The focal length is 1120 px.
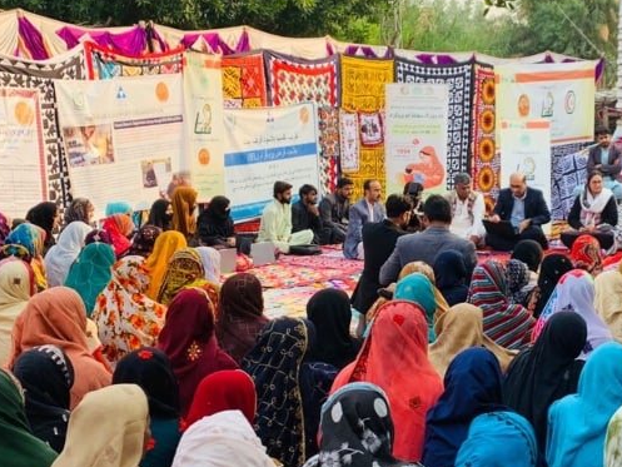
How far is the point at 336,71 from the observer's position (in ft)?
42.5

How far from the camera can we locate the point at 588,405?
3216 mm

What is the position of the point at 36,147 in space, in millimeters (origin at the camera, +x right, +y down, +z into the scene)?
(-2242, -704, 9621)

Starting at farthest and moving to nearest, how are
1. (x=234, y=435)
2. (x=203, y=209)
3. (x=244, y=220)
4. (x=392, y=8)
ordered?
(x=392, y=8), (x=244, y=220), (x=203, y=209), (x=234, y=435)

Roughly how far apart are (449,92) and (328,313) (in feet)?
29.4

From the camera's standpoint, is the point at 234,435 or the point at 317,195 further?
the point at 317,195

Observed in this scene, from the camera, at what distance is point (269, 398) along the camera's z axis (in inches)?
152

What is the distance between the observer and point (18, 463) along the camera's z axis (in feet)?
9.51

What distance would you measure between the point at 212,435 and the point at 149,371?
1.18 m

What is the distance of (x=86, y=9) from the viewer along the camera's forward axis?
14790 mm

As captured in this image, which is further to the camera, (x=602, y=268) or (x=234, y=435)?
(x=602, y=268)

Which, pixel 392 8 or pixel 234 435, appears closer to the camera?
pixel 234 435

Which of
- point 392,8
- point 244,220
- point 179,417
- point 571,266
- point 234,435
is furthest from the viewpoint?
point 392,8

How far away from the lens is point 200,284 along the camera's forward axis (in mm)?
5550

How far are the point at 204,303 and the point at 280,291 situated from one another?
15.9 feet

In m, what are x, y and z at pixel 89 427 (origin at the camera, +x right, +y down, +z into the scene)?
(-0.52, 0.46, 2.70)

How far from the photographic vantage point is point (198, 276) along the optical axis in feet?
18.6

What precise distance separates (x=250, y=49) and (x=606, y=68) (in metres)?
17.4

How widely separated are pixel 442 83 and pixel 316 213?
9.17 ft

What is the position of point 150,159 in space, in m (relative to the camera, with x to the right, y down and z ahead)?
(-1.48, -0.68, 10.78)

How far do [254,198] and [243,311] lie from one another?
7.13 m

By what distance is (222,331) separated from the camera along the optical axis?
467 cm

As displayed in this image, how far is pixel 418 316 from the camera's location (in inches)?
148
